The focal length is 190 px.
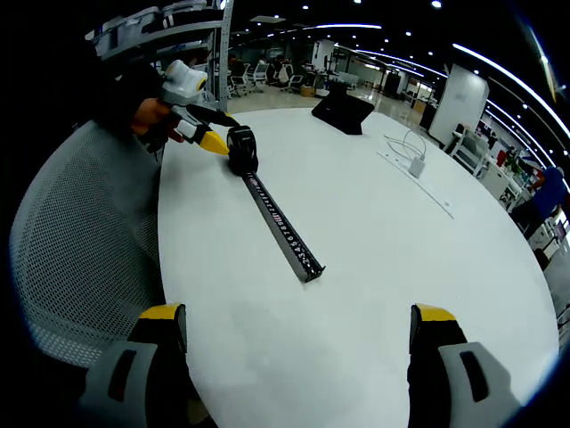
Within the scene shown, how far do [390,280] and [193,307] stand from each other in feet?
0.86

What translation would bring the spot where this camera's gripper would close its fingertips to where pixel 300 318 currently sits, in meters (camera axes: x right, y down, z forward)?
(0.005, 0.051, 0.068)

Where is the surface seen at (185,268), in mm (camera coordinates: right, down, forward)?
(-142, 66, 217)

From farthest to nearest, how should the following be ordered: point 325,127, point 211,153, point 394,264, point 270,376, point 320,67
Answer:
1. point 320,67
2. point 325,127
3. point 211,153
4. point 394,264
5. point 270,376

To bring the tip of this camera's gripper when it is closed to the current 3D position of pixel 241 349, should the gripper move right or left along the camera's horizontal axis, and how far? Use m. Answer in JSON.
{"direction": "left", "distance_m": 0.058}

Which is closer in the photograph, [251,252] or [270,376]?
[270,376]

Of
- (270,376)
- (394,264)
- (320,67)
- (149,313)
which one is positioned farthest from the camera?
(320,67)

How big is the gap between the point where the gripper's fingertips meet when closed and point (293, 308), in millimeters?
86

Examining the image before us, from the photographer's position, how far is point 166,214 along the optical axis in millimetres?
273

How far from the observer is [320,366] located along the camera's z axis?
0.514ft

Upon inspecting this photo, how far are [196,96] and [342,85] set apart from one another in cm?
508.5

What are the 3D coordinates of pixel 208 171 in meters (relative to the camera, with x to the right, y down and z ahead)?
(-0.176, -0.100, 0.362)

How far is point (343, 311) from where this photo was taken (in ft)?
0.66

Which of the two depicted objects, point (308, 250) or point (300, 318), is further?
point (308, 250)

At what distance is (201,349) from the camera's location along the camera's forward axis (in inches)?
6.00

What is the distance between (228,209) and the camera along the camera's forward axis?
0.29 m

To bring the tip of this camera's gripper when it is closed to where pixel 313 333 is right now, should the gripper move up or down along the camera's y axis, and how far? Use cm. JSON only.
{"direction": "down", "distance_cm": 6.5}

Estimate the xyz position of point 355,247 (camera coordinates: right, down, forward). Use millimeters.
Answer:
(94, 42, 269)

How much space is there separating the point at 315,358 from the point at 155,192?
0.42 meters

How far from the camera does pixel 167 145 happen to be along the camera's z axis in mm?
446

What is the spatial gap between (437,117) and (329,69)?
10.977ft

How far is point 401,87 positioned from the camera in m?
4.49

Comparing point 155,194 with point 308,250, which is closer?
point 308,250

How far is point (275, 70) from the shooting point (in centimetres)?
405.9

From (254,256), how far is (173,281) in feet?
0.39

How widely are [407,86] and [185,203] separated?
23.725 ft

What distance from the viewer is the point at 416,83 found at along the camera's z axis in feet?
13.02
